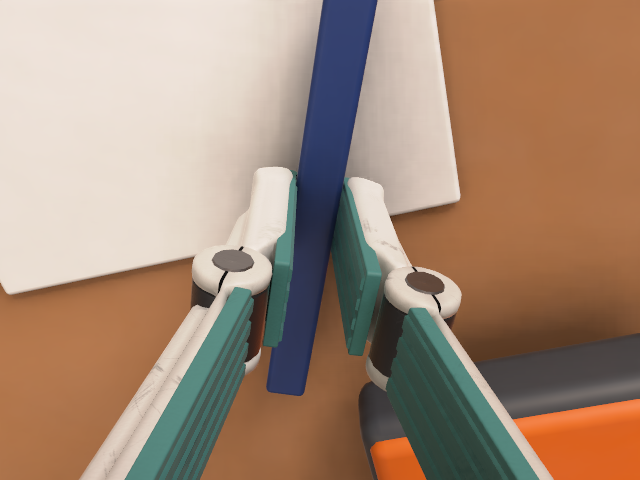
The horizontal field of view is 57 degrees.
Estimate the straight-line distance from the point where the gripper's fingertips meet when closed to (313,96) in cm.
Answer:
3.9

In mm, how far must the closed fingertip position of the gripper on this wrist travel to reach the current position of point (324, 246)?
12

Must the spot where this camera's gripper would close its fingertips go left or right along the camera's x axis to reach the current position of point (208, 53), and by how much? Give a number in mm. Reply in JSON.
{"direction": "left", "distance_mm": 32}

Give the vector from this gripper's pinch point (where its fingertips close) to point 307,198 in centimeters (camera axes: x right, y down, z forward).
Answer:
(-0.2, -1.0, 0.3)

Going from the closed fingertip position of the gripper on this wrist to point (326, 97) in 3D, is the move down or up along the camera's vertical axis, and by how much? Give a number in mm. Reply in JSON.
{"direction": "up", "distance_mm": 37}

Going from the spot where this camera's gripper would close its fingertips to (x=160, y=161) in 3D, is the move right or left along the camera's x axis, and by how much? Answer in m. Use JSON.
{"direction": "left", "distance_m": 0.051}

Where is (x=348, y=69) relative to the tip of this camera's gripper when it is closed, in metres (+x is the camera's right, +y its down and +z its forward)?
(0.009, -0.044, -0.014)

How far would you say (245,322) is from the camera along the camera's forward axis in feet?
0.38

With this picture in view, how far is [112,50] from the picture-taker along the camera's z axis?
0.18 meters

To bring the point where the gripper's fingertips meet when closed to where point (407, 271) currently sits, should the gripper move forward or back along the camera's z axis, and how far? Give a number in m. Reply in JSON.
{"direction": "back", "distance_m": 0.040}

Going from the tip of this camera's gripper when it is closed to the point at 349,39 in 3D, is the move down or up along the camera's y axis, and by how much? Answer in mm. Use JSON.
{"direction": "up", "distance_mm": 51}

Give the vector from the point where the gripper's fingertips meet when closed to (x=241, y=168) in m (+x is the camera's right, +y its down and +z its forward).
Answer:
(-0.025, -0.022, 0.023)

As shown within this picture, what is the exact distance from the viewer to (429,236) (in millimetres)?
211

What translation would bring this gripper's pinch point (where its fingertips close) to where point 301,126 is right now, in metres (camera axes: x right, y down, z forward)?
(-0.005, -0.034, 0.016)

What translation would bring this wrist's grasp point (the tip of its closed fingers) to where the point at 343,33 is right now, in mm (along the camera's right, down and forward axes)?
(7, -52, -18)

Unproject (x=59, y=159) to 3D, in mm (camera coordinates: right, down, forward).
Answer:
(-86, -27, 194)

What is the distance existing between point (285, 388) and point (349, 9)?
128 millimetres

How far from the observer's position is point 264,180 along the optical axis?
170 millimetres
